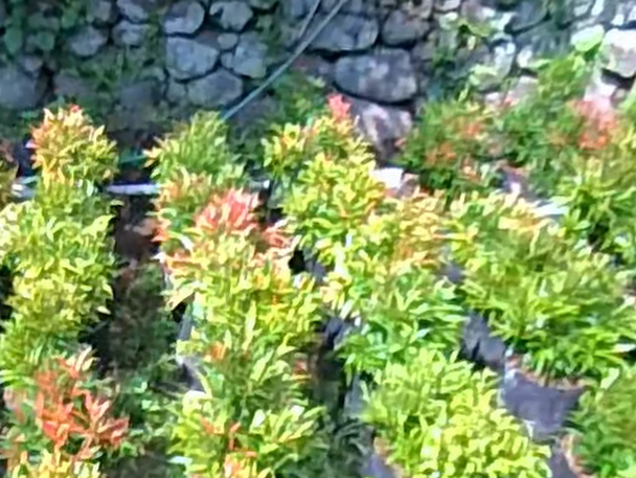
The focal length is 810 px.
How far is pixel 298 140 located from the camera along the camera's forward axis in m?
2.760

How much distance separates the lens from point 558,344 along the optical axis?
2146 millimetres

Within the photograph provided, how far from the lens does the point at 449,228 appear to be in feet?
8.894

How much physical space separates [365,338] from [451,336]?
19.8 centimetres

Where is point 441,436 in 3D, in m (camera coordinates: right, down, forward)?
(0.206, 0.338, 1.412)

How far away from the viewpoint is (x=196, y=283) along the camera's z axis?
223.4cm

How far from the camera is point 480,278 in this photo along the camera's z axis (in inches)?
96.16

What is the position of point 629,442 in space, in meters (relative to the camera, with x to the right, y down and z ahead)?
(0.639, 0.436, 1.819)

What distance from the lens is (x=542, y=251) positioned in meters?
2.347

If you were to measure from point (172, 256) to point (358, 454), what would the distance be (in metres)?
0.788

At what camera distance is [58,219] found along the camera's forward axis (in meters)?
2.338

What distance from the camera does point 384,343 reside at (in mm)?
1970

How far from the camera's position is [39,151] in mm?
2557

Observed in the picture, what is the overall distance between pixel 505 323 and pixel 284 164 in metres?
0.978

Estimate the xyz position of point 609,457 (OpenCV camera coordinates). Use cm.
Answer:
(60.8, 47.3, 183.4)

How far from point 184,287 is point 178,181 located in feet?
1.277
